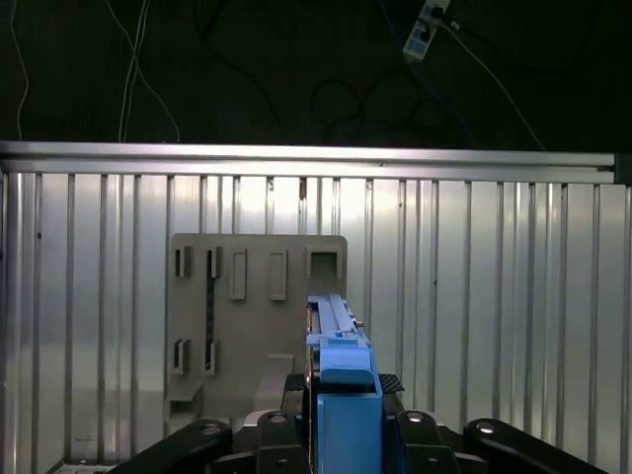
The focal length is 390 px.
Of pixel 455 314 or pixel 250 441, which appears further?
pixel 455 314

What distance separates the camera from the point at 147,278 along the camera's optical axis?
0.470 m

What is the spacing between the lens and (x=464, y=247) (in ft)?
1.561

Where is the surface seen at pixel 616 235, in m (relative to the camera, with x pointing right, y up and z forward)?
(0.373, 0.007, 0.476)

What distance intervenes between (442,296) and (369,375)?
37.5 cm

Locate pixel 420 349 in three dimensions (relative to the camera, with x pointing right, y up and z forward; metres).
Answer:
(0.129, -0.130, 0.474)

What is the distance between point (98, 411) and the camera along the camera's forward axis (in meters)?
0.471

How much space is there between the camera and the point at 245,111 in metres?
1.314

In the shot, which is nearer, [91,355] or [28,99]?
[91,355]

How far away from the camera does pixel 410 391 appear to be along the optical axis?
0.474 m

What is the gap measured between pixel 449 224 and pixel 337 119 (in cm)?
92.7

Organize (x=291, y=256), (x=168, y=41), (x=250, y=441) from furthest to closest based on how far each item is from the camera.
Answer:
(x=168, y=41) → (x=291, y=256) → (x=250, y=441)

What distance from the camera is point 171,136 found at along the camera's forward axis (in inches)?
51.79

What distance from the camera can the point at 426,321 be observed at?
1.556 feet

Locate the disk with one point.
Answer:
(334, 322)

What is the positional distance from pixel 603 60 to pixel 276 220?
1.467 m

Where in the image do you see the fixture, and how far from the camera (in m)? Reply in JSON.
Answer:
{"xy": [258, 316], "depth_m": 0.462}

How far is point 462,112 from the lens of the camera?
131.5cm

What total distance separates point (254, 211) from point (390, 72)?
1047 mm
